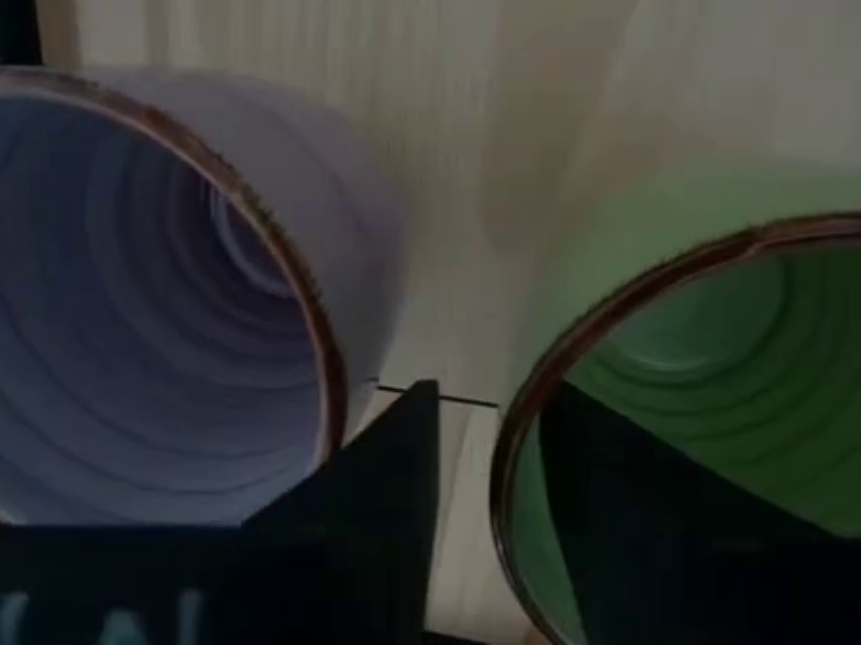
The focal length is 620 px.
<question>left/right distance from the fingertips to the green mug located at (747, 397)
Use a full sentence.</question>
<answer>The side offset from the fingertips to the green mug located at (747, 397) works out to 6.9 cm to the right.</answer>
<question>find the forward offset of the green mug located at (747, 397) from the fingertips along the gripper's axis
Use a full sentence.</question>
<answer>Measured along the approach axis, the fingertips are short of the green mug located at (747, 397) by 4.7 cm.</answer>
